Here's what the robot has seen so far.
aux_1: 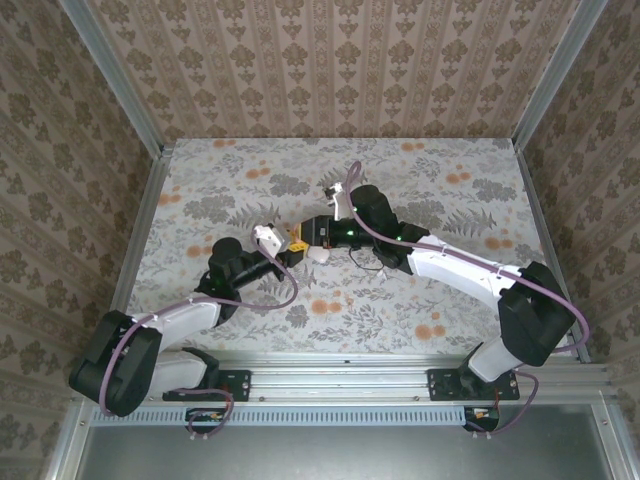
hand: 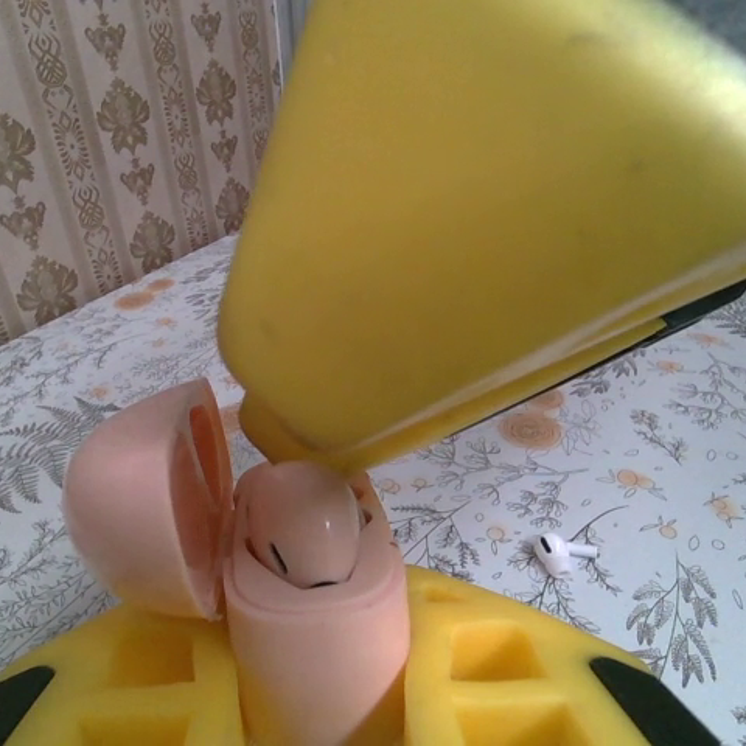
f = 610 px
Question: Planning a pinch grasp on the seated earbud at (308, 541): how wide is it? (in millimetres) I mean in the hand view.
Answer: Approximately 15 mm

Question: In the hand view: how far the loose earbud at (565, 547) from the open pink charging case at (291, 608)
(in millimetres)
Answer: Approximately 281 mm

